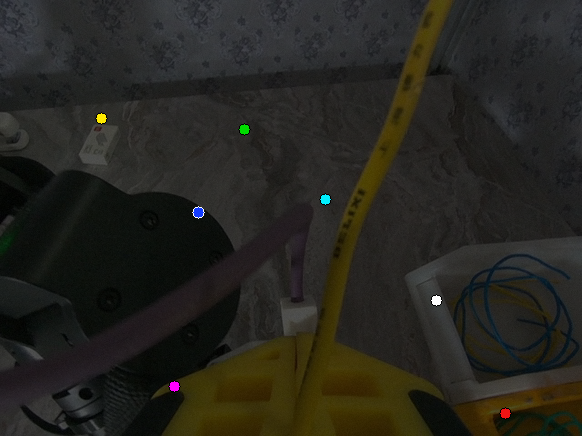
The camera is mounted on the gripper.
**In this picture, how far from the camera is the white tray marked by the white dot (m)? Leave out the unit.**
0.330

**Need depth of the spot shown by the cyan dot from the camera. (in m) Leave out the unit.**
0.441

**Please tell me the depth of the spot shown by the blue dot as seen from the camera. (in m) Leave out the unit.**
0.126

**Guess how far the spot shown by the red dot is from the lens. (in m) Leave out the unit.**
0.304

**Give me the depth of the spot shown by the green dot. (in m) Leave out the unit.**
0.497

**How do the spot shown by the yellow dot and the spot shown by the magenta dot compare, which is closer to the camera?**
spot shown by the magenta dot

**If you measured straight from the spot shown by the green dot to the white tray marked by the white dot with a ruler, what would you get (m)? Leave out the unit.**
0.331

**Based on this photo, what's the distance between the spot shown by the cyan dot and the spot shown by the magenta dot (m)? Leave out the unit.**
0.384

